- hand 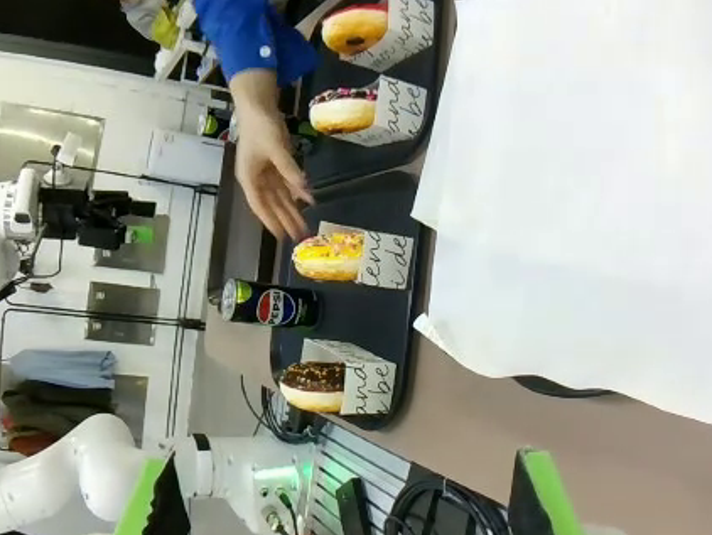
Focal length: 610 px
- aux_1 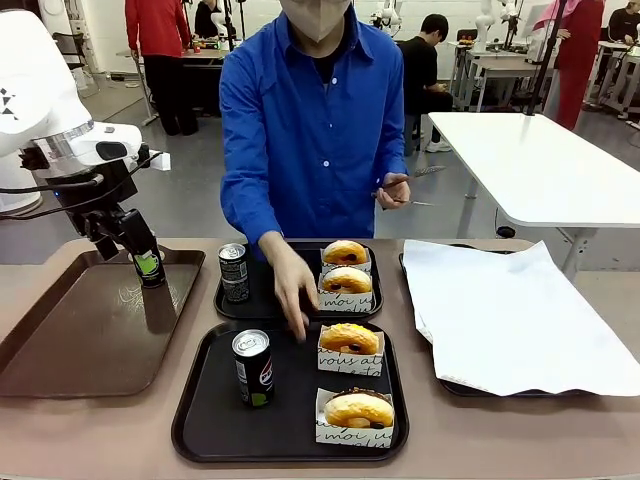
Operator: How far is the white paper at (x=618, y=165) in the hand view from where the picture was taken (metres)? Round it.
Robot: Around 0.36 m.
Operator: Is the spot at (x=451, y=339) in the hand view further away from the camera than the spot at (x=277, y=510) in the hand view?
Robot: no
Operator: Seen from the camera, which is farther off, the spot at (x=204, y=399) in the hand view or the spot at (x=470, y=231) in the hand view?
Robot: The spot at (x=204, y=399) in the hand view is the more distant one.
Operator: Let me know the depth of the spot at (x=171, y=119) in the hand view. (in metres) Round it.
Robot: That's 4.27 m.
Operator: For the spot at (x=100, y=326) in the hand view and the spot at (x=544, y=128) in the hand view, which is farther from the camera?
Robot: The spot at (x=100, y=326) in the hand view is deeper.
